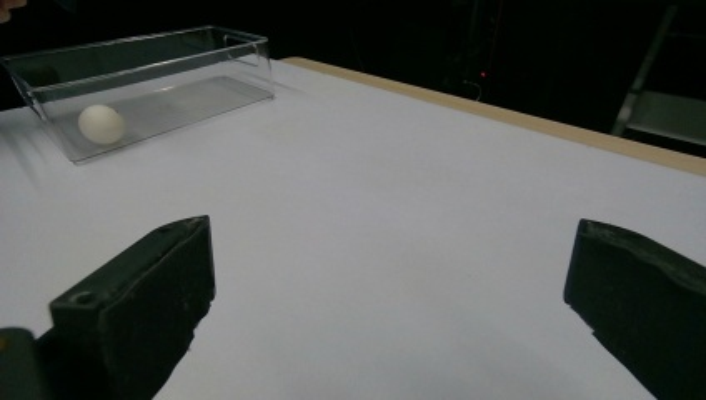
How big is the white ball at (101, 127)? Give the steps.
Actual size: about 4.0 cm
Edge pixels: (101, 105), (101, 144)
Size in pixels = 144 - 105 = 39 px
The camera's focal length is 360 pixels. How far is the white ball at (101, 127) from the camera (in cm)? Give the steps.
Distance = focal length * actual size / size in pixels = 360 * 4.0 / 39 = 36.9 cm
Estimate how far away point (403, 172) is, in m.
0.343
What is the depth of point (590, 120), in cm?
143.2
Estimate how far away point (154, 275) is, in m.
0.063
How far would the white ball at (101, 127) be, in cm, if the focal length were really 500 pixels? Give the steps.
Distance = focal length * actual size / size in pixels = 500 * 4.0 / 39 = 51.3 cm
